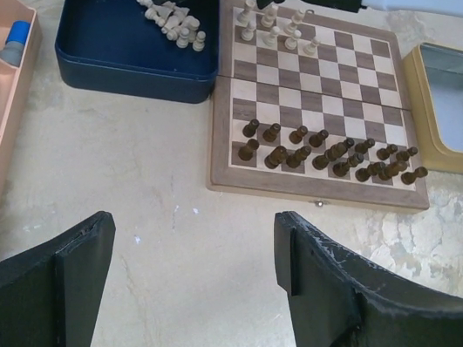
1. Left or right: where is the board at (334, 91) relative to the jaws?
Right
2. Which way, and how far, should the hand shift sideways to be centered on the dark blue tray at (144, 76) (cm)?
Left: 7.5 centimeters
3. fingertips to the board, forward component along the gripper's pointing direction only (cm)?
32.9 centimeters
4. What is the depth gap between the gripper fingertips and the dark blue tray, along the approach direction only (cm)?
26.7 centimeters
